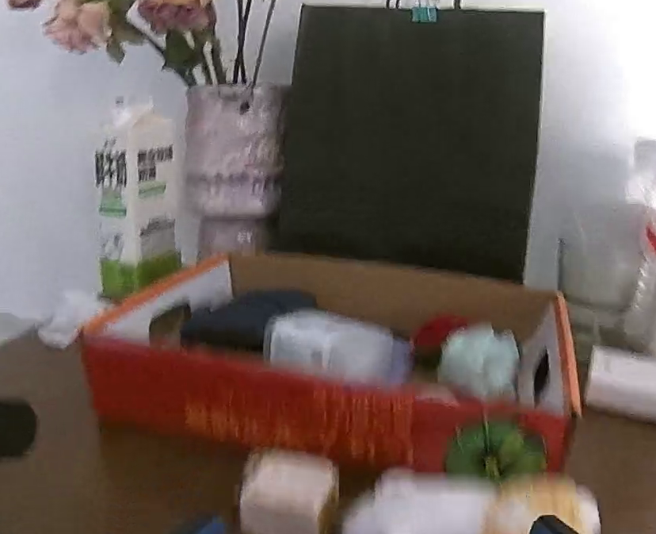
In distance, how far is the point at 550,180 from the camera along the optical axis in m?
0.621

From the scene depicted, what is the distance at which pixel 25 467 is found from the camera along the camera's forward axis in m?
0.349

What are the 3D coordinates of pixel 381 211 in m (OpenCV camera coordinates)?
(0.052, -0.056, 0.585)

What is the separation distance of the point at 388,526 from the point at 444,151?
388mm

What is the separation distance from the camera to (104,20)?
0.569 metres

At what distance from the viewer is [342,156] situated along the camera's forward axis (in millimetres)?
588

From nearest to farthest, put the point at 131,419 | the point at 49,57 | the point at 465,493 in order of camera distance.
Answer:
1. the point at 465,493
2. the point at 131,419
3. the point at 49,57

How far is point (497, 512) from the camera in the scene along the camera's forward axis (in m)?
0.238

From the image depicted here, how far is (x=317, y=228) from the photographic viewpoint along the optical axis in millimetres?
615

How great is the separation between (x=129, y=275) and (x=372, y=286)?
28.2 centimetres

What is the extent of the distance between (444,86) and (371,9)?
0.115m

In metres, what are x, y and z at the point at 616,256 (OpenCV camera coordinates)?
(0.285, -0.019, 0.539)

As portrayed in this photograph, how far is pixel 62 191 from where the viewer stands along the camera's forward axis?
3.002 ft

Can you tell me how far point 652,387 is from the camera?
418 mm

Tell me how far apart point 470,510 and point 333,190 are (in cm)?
40.6

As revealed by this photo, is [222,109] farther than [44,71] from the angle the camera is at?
No

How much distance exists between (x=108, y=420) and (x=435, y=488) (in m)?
0.260

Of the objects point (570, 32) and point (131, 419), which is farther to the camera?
point (570, 32)

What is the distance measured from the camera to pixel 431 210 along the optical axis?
0.565 metres

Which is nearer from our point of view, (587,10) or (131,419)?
(131,419)

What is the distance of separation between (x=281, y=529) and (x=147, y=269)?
43.2 centimetres

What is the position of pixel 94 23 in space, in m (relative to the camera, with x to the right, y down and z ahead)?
(-0.249, -0.269, 0.561)

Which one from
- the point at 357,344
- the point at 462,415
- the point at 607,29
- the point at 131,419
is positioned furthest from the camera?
the point at 607,29
